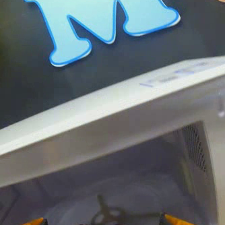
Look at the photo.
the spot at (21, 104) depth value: 21 inches.
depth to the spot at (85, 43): 21 inches.
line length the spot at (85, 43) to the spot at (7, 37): 8 inches.
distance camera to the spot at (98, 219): 11 inches.
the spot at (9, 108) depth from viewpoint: 21 inches.
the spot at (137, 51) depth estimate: 20 inches.
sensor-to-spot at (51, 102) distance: 21 inches.
